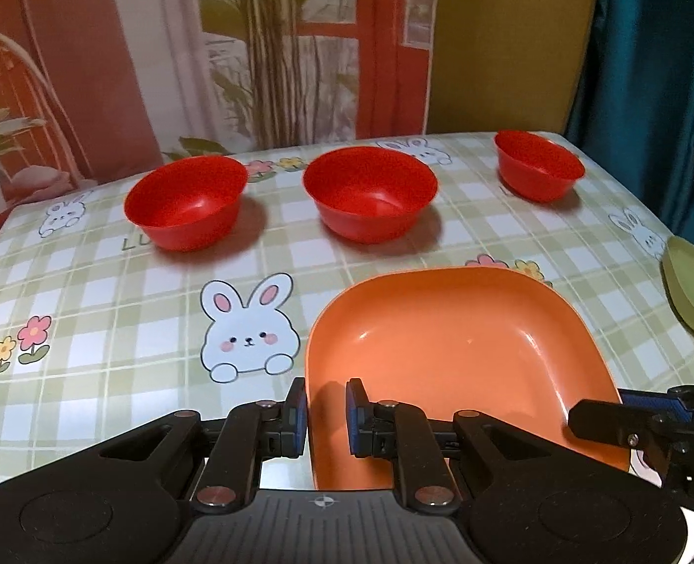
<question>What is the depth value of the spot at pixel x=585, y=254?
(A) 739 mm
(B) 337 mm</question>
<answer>(B)</answer>
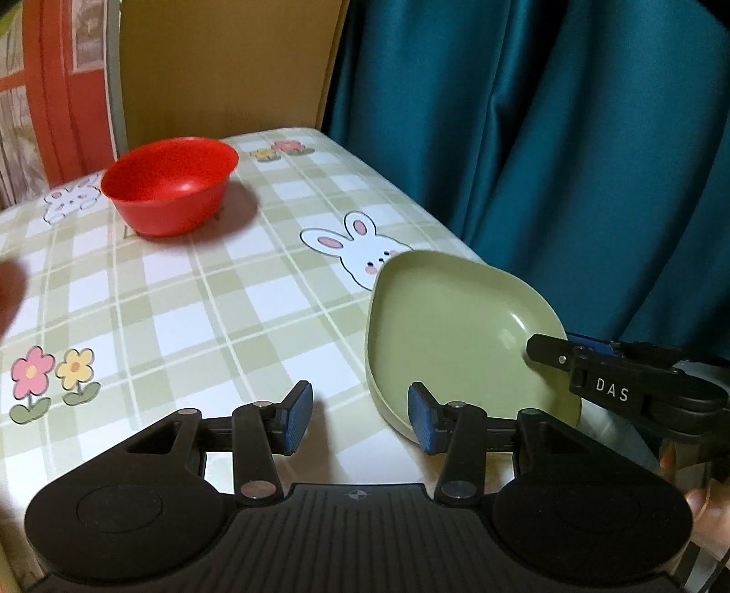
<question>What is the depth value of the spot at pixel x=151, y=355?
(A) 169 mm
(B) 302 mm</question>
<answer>(A)</answer>
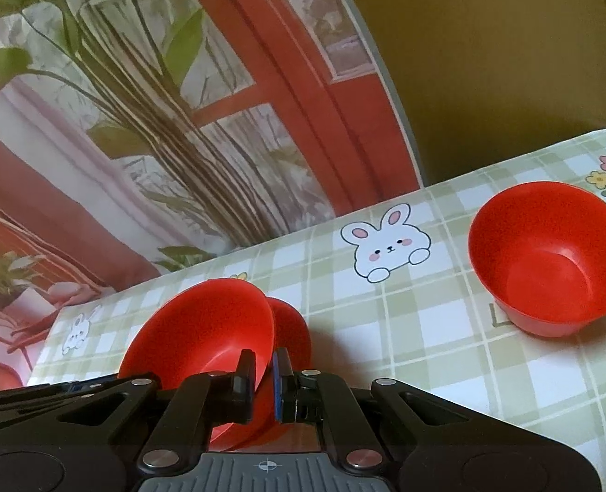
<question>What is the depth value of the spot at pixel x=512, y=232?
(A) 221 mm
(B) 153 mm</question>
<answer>(A)</answer>
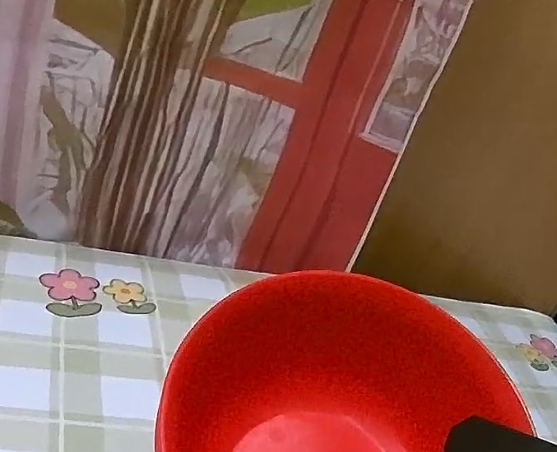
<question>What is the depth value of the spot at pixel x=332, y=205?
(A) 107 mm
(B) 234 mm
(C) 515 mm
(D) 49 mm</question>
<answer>(C)</answer>
